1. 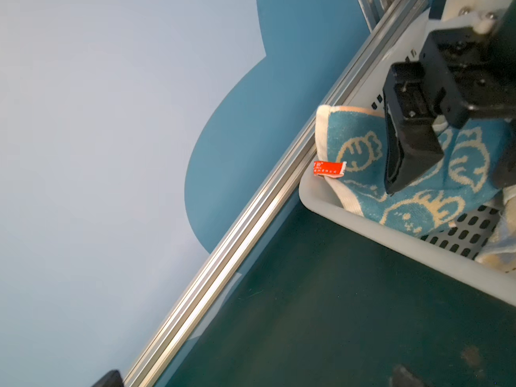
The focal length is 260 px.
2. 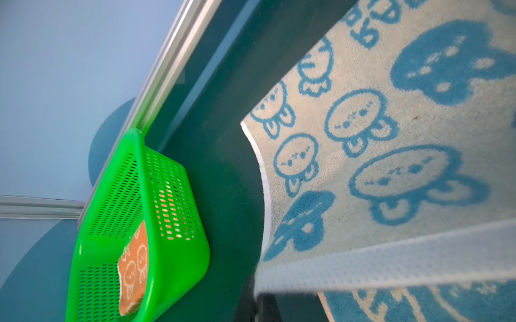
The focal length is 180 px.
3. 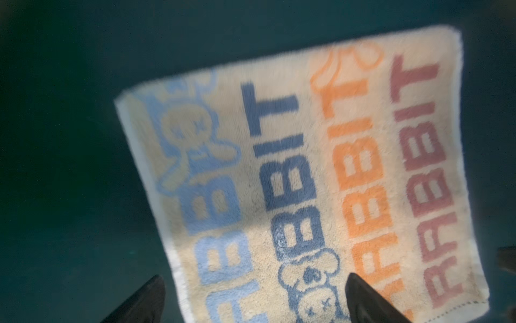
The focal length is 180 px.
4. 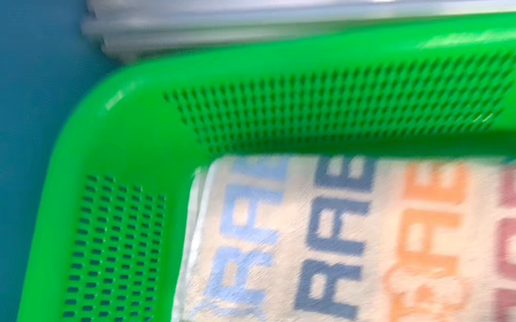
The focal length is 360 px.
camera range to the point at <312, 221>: 0.25 meters
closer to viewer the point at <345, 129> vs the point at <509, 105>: the point at <509, 105>
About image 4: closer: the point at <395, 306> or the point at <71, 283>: the point at <395, 306>
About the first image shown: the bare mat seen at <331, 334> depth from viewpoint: 0.28 meters
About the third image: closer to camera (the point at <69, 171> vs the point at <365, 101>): the point at <69, 171>
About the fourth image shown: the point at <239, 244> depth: 0.26 meters
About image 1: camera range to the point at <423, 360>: 0.22 meters
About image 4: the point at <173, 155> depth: 0.31 meters
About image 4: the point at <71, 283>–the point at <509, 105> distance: 0.31 meters
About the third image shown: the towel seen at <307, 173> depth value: 0.15 meters
